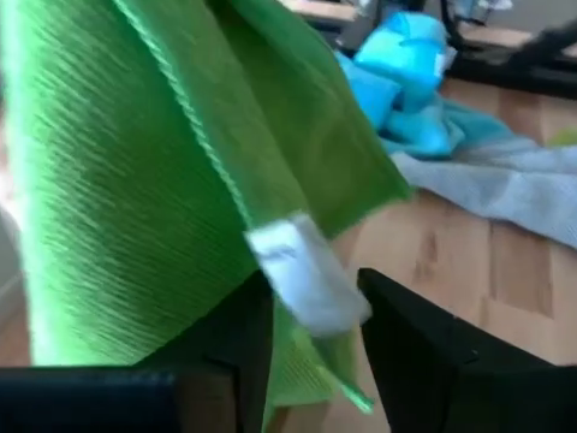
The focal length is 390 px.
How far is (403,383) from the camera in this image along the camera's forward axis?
0.249 ft

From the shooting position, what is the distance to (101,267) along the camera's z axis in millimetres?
95

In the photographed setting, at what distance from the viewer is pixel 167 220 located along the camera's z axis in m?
0.097

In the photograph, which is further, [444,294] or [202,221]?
[444,294]

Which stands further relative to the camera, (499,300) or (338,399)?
(499,300)

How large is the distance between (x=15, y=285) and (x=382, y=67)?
0.340 metres

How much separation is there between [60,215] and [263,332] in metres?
0.055

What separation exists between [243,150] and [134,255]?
0.038m

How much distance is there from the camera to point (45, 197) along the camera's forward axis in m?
0.090

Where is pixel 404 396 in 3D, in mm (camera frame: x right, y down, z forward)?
(23, 35, 75)

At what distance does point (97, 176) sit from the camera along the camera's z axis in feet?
0.295

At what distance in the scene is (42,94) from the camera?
0.085 meters

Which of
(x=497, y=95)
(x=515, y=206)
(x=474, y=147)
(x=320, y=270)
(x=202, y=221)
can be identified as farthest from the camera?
(x=497, y=95)

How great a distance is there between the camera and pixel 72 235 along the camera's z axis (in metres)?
0.092

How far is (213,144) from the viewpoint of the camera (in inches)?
3.38

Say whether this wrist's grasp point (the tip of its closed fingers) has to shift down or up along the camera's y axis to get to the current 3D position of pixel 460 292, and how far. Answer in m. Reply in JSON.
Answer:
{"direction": "down", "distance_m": 0.031}

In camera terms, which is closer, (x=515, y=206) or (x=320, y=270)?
(x=320, y=270)

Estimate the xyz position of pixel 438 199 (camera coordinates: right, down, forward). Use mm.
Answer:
(123, -14, 320)

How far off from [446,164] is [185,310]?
0.876 feet

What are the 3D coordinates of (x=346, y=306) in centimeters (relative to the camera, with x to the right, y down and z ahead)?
(1.2, 1.8, 8.0)

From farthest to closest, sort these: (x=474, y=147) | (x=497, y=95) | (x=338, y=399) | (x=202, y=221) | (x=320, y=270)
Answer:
(x=497, y=95) > (x=474, y=147) > (x=338, y=399) > (x=202, y=221) > (x=320, y=270)

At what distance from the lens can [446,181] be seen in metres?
0.308

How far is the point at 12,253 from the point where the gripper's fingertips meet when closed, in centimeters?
21.6

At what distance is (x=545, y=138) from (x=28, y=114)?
1.400 feet

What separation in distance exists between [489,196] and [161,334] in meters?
0.277

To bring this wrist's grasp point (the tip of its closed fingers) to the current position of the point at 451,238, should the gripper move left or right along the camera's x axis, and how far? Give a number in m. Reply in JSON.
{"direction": "right", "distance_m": 0.112}

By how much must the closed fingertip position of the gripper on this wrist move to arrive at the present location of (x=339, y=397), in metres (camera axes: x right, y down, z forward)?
(0.019, 0.078, 0.101)
